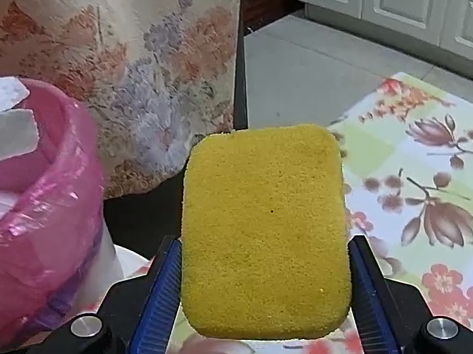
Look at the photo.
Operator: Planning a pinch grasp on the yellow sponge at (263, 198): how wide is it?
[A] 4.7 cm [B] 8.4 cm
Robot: A
